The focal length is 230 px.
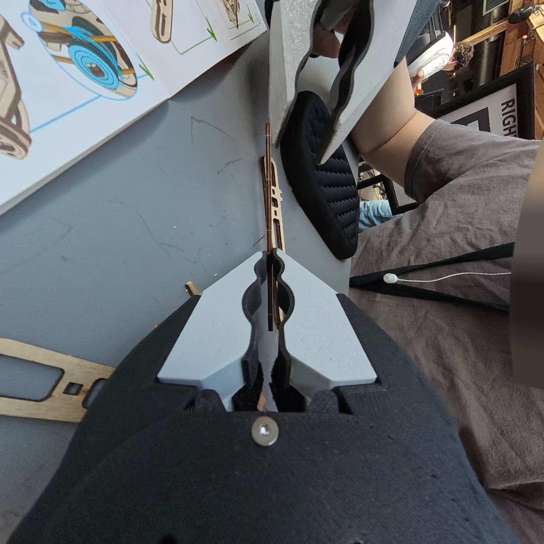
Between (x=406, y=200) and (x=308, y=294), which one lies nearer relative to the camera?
(x=308, y=294)

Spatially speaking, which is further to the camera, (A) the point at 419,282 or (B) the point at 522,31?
(B) the point at 522,31

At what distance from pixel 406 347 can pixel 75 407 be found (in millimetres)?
275

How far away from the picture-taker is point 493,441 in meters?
0.185

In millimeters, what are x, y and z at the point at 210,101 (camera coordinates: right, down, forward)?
(-36, -100, 133)

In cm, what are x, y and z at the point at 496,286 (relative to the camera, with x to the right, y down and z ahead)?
(22.7, 1.4, 23.1)

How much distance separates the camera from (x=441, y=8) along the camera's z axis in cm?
279.7

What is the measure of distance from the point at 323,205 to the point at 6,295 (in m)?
0.211

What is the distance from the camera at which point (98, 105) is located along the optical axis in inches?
3.13

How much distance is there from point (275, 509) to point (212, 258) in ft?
0.342

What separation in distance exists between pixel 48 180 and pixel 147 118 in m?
0.053

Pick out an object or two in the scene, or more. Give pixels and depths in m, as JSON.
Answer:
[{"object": "thin notched wooden strip", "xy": [268, 188], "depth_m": 0.146}, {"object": "black mat", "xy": [320, 188], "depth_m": 0.213}, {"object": "open instruction booklet", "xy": [88, 59], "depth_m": 0.078}, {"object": "grey table", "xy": [147, 191], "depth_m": 0.099}]

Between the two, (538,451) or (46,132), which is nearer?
(46,132)

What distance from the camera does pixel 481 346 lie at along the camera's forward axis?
216 mm

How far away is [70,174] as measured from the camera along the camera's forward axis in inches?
3.07

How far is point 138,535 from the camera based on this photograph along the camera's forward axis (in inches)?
1.48

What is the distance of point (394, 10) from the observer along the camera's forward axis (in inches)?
4.87

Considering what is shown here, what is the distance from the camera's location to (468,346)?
0.221m
